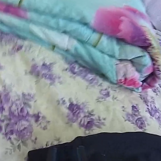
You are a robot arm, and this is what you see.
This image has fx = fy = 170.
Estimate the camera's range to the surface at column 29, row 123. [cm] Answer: About 17.1 cm.
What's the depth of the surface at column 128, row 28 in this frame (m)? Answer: About 0.258 m.
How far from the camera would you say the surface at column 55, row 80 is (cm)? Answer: About 23.4 cm.
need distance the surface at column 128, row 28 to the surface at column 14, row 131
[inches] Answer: About 8.9 in.
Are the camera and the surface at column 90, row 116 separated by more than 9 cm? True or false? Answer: True.
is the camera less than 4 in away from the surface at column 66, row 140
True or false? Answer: False.
